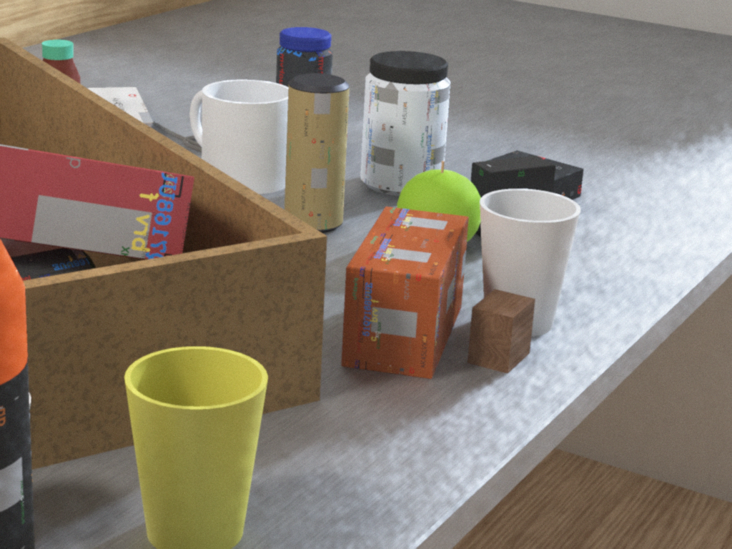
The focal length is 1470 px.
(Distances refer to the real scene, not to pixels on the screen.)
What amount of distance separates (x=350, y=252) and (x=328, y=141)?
0.322ft

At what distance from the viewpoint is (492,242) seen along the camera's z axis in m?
1.102

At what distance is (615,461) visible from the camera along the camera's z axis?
2.494m

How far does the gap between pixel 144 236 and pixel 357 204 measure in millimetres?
442

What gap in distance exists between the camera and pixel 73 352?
35.00 inches

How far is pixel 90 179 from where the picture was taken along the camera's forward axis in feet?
3.132

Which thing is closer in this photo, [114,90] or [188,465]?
[188,465]

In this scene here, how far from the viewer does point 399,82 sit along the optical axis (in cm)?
137.5

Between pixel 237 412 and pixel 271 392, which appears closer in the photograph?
pixel 237 412

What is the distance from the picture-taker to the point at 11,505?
703 mm

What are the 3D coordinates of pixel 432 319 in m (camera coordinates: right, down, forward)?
(0.046, 0.031, 1.030)

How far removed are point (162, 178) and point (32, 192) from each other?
0.085 meters

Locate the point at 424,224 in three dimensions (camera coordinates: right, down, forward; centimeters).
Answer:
(4.4, -3.8, 111.9)

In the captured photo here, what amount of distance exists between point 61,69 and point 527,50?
783mm

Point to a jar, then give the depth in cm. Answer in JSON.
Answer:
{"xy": [403, 119], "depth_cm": 138.3}

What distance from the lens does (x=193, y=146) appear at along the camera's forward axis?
1.518m

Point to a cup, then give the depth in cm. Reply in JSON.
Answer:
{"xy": [195, 442], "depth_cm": 78.3}

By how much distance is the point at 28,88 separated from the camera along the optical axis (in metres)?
1.357

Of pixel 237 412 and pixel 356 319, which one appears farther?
pixel 356 319
